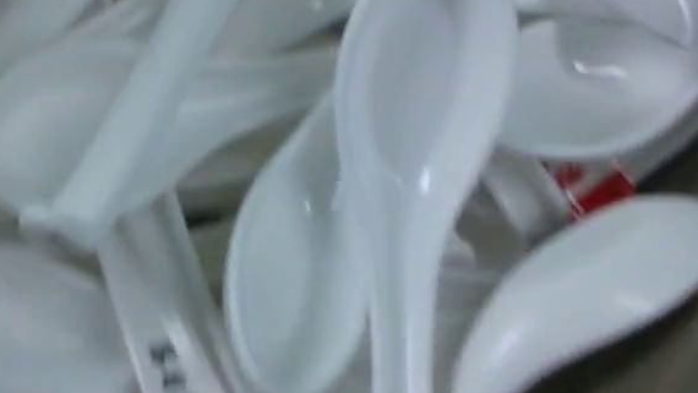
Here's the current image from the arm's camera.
Give me the direct distance from the surface at column 203, row 389 to the surface at column 347, row 1.
9.9 centimeters.
Give me the direct distance from the surface at column 440, row 63 to the surface at column 318, row 369.
7.8 centimeters.
Give me the direct distance from the surface at column 183, row 6 to the surface at column 681, row 206.
12.3 centimeters.
Work out how far the surface at column 183, row 6 is from the camera's viewpoint.
24.6 centimeters.
